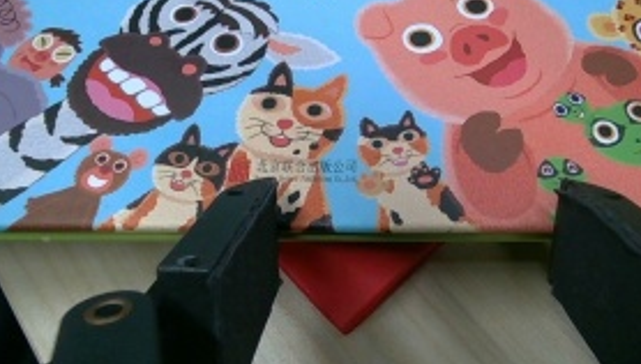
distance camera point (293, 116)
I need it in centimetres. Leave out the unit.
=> 10.0
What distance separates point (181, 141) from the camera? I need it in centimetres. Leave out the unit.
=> 10.1
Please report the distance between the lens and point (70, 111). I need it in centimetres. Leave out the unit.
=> 10.7
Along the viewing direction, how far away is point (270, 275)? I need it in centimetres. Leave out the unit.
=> 8.7
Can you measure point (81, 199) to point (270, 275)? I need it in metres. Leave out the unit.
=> 0.041
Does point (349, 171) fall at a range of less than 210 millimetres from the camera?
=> Yes
